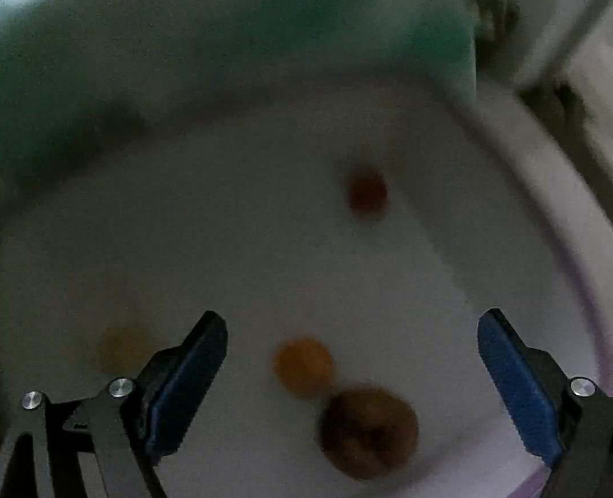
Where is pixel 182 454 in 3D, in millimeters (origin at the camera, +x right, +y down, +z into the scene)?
(-95, 151, 216)

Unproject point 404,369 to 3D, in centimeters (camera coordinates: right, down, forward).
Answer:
(7.1, 9.1, 24.6)

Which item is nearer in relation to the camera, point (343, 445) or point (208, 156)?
point (343, 445)

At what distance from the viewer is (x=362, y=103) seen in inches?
8.66

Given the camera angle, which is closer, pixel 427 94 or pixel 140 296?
pixel 427 94

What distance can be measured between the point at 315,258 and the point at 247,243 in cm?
5.4

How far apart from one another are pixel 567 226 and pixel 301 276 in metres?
0.929

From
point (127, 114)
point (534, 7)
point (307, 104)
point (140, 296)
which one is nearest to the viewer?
point (127, 114)

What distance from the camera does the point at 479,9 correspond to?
0.739 meters

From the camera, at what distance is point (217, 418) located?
228 mm

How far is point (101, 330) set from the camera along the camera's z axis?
242 millimetres

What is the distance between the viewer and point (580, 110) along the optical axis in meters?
0.991

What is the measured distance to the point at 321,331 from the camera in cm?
25.4

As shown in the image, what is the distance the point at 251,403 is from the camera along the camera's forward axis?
9.21 inches

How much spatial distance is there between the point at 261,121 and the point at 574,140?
4.076ft

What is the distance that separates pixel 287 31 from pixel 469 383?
10.50 inches

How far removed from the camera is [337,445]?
18.9 centimetres

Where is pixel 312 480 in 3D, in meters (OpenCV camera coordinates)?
(-0.001, 0.167, 0.215)

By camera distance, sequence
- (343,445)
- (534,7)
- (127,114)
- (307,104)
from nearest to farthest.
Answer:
(127,114) → (343,445) → (307,104) → (534,7)

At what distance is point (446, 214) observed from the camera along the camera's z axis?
254 mm

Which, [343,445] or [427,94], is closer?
[343,445]

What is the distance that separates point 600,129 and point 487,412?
4.567ft

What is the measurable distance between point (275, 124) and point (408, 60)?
0.307 feet
